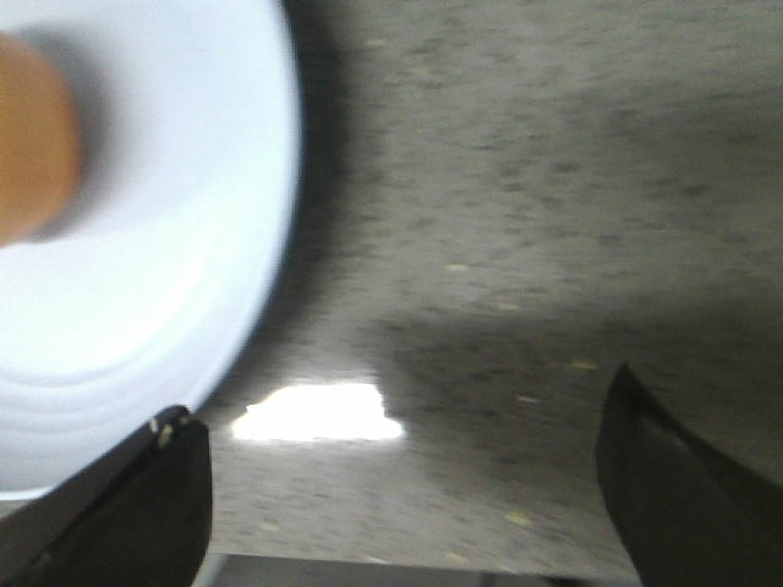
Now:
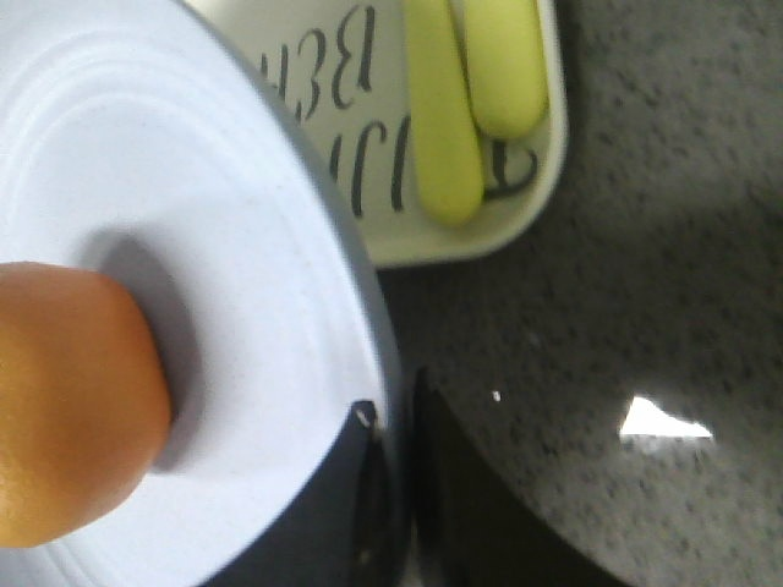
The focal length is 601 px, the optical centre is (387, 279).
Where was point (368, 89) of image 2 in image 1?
out of view
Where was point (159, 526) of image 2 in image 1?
out of view
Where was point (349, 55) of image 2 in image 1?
out of view
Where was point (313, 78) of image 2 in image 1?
out of view
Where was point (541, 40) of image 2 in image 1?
out of view
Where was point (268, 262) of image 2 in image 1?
out of view
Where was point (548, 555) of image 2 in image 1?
on the gripper
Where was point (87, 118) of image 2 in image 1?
out of view
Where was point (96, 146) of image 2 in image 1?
out of view
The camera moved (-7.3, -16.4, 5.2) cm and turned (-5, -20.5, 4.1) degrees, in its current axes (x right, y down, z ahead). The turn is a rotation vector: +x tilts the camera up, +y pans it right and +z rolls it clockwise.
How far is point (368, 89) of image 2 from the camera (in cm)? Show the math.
In image 1: out of view, so can't triangulate
Estimated depth ≈ 20.5 cm
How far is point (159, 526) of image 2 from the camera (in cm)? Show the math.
In image 1: out of view, so can't triangulate
Estimated depth ≈ 16.7 cm
